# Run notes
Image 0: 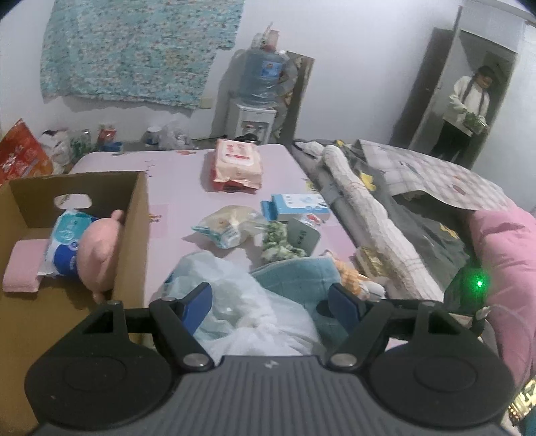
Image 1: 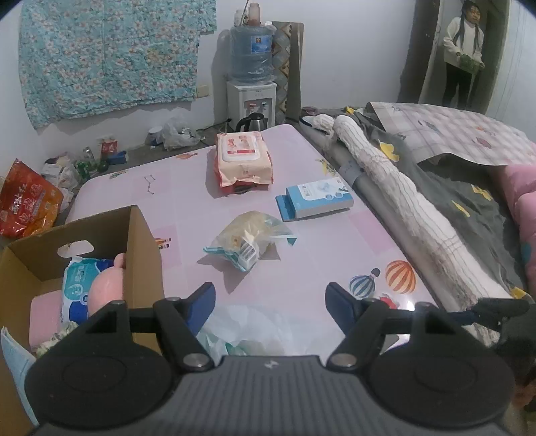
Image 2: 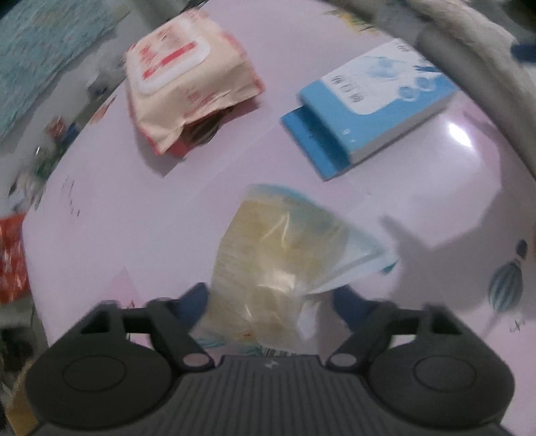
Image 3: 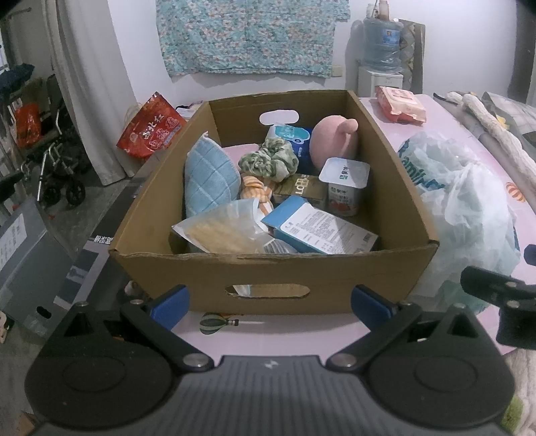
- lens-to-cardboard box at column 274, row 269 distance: 18.8cm
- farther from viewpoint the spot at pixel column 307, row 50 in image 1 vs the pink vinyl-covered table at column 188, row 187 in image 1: the spot at pixel column 307, row 50 in image 1
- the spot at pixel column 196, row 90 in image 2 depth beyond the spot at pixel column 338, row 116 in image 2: 2.5cm
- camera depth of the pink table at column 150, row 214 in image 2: 20.1cm
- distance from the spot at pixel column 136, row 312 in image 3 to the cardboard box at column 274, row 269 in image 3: 11.9cm
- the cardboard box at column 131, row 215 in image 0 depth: 26.4cm
